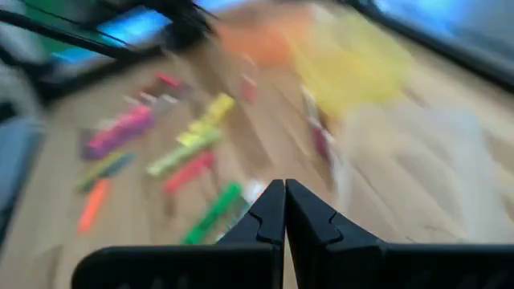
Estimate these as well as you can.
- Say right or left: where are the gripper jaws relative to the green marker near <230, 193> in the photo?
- right
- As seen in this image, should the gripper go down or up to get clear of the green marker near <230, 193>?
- up
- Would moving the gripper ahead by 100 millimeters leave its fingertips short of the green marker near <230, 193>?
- yep
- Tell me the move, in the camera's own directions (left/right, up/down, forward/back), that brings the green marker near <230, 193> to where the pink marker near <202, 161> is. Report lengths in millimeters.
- 48 millimeters left, 37 millimeters up, 56 millimeters forward
